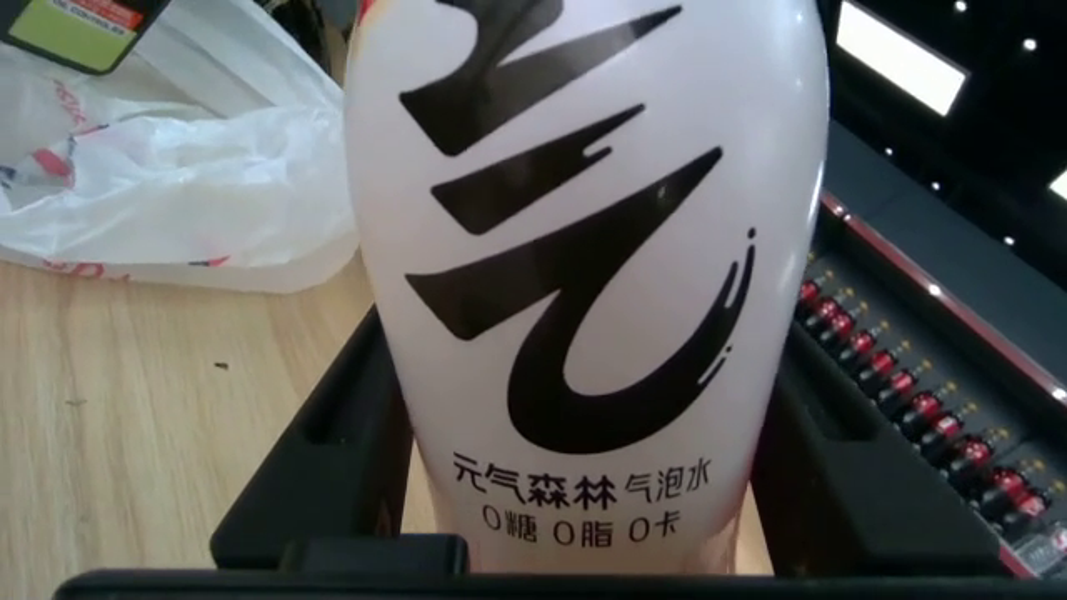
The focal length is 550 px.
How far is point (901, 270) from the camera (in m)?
1.569
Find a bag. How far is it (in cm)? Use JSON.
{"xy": [175, 180], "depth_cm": 18.9}
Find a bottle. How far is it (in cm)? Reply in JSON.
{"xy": [587, 134], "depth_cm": 5.8}
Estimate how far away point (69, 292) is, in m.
0.184
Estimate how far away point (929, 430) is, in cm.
143.1
